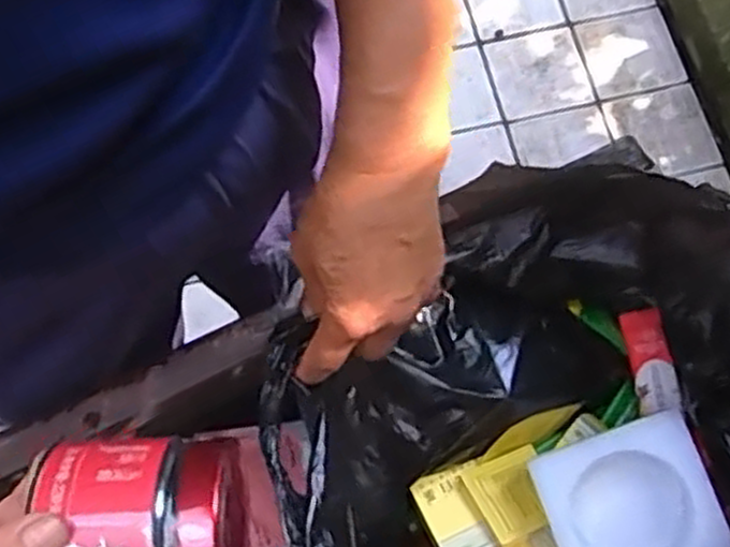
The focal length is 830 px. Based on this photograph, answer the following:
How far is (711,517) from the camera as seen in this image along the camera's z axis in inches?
19.17

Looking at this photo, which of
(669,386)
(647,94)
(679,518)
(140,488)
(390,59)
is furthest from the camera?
(647,94)

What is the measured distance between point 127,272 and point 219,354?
0.15 m

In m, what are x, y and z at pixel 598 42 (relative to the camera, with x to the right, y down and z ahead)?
(0.417, -0.410, 1.502)

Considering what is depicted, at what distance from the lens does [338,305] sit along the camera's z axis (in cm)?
41.1

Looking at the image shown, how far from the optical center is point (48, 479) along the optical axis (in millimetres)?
335

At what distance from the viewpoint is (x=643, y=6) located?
1.54 m

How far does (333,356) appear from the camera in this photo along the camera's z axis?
432mm

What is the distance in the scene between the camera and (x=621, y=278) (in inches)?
21.41

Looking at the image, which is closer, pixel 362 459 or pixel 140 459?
pixel 140 459

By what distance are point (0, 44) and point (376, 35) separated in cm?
15.9

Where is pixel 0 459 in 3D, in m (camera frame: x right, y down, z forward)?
(-0.227, 0.117, 0.519)

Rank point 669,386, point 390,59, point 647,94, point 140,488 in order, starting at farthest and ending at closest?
1. point 647,94
2. point 669,386
3. point 390,59
4. point 140,488

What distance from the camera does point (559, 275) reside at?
0.55m

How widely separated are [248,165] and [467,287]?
0.550ft

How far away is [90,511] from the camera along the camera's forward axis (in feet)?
1.08

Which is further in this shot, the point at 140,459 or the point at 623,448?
the point at 623,448

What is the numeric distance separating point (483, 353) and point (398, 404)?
6.3 cm

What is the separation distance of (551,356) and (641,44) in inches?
44.33

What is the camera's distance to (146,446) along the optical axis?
34.5 cm

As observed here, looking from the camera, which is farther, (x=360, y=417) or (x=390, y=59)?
(x=360, y=417)

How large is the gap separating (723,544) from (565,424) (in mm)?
131

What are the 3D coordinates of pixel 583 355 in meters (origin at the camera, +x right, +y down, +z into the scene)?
(0.146, 0.055, 0.547)
